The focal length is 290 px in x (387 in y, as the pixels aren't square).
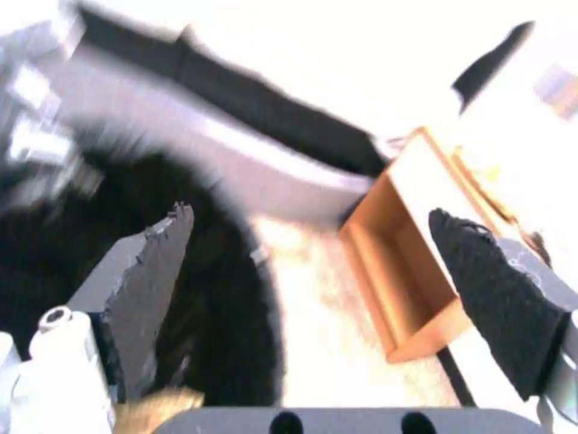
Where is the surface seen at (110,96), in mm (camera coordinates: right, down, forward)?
(-398, -202, 643)

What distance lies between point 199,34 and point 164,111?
162mm

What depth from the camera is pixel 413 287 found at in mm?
1070

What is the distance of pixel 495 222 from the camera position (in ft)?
2.383

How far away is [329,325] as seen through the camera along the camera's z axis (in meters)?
0.824

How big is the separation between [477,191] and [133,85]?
2.844 feet

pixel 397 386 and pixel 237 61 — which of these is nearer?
pixel 237 61

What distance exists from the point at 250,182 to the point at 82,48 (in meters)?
0.446

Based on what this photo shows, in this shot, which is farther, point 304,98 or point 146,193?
point 304,98

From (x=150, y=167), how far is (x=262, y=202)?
645 mm

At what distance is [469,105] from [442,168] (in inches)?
17.70

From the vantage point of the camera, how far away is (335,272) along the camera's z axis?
0.961m

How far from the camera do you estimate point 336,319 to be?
0.852 meters

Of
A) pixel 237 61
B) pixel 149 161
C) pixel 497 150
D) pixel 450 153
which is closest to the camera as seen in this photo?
pixel 149 161

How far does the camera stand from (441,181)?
2.763ft

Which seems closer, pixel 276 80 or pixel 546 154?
pixel 276 80

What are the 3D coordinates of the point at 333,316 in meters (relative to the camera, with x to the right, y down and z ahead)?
(0.127, 0.217, 0.850)

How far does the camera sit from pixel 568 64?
36.22 inches

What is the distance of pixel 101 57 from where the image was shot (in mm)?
594

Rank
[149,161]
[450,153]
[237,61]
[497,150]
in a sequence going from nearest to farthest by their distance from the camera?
[149,161]
[237,61]
[450,153]
[497,150]

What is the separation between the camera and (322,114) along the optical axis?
0.816 m

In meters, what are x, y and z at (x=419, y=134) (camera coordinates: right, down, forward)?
(0.408, -0.196, 0.915)

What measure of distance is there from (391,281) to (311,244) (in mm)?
304
